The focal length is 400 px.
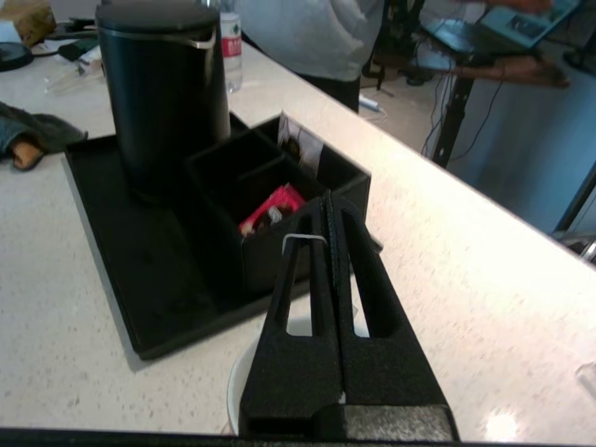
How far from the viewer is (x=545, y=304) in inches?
14.60

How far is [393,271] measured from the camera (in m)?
0.395

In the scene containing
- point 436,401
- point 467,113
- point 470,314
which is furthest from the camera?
point 467,113

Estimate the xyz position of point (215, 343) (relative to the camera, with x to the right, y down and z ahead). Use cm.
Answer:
(-6.7, 9.7, 32.2)

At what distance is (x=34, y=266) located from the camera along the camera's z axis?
0.377 metres

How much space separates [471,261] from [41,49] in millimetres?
939

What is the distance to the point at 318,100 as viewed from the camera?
716 mm

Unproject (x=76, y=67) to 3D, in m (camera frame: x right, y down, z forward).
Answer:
(-0.438, -0.307, 0.778)

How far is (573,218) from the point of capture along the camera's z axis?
4.399 ft

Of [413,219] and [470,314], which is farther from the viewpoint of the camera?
[413,219]

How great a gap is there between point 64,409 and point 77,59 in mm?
703

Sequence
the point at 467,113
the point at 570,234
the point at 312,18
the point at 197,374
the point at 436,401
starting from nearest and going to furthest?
1. the point at 436,401
2. the point at 197,374
3. the point at 312,18
4. the point at 570,234
5. the point at 467,113

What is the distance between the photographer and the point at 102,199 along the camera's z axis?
18.06 inches

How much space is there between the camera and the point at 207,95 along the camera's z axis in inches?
15.95

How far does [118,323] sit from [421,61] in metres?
1.028

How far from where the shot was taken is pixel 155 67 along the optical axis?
36.5cm

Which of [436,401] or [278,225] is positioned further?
[278,225]

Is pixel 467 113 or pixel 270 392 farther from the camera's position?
pixel 467 113

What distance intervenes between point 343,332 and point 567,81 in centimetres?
117.8

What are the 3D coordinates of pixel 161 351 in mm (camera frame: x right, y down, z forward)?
(-105, 97, 303)

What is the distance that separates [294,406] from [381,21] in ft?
3.283

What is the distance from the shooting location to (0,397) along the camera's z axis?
27.7cm

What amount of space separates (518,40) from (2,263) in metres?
1.314
